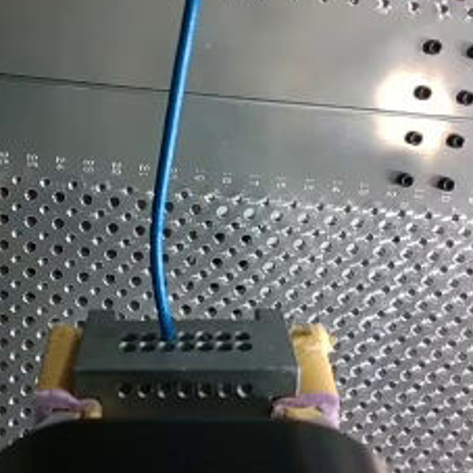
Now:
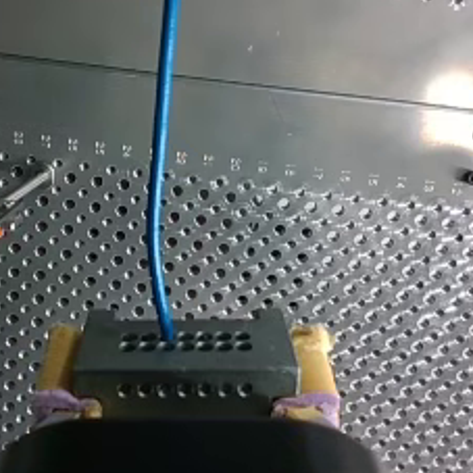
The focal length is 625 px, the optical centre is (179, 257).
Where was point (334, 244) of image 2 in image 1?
[274, 250]
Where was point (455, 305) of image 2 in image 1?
[395, 306]
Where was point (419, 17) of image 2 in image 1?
[347, 22]
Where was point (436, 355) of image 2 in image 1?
[379, 355]
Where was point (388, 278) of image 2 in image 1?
[328, 281]
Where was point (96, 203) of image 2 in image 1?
[32, 217]
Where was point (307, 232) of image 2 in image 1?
[247, 239]
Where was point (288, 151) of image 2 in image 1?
[224, 158]
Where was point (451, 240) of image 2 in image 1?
[388, 242]
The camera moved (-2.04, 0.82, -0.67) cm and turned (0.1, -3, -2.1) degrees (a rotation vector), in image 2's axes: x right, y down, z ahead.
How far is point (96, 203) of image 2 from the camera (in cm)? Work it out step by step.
Match in image 1: (32, 217)
Lens distortion: small
Corrected for the turn = (32, 217) rotated by (-0.1, 3, 2.1) degrees = (68, 214)
Parallax in x = 68 - 96 = -28 px
Pixels from centre = 68 - 179 = -111 px
Depth = (focal length * move right - pixels from centre * move ahead) / parallax = (625 * (-2.04) - (-111) * (-0.67)) / (-28) = (-1275 - 74.37) / (-28) = -1349.37 / (-28) = 48.2 cm
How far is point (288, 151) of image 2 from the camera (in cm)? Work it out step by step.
Match in image 1: (224, 158)
Lens distortion: small
Corrected for the turn = (224, 158) rotated by (-0.1, 3, 2.1) degrees = (261, 161)
Parallax in x = 261 - 288 = -27 px
Pixels from centre = 261 - 179 = 82 px
Depth = (focal length * move right - pixels from centre * move ahead) / parallax = (625 * (-2.04) - 82 * (-0.67)) / (-27) = (-1275 - (-54.94)) / (-27) = -1220.06 / (-27) = 45.2 cm
